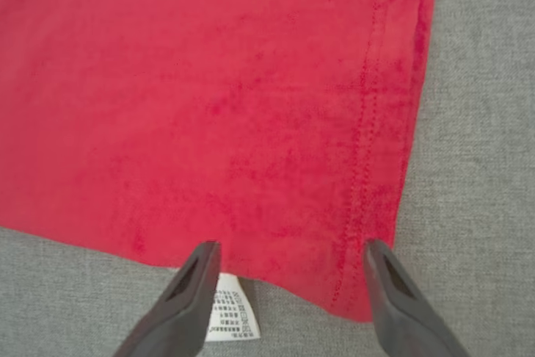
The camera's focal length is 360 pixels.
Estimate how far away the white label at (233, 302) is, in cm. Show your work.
Physical size: about 2.4 cm
Edges: (233, 275), (233, 341)
Size in pixels = 341 - 275 = 66 px
Distance from the camera = focal length * physical size / size in pixels = 360 * 2.4 / 66 = 13.1 cm
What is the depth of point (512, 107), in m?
0.125
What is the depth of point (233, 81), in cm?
14.4
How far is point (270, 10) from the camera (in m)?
0.146
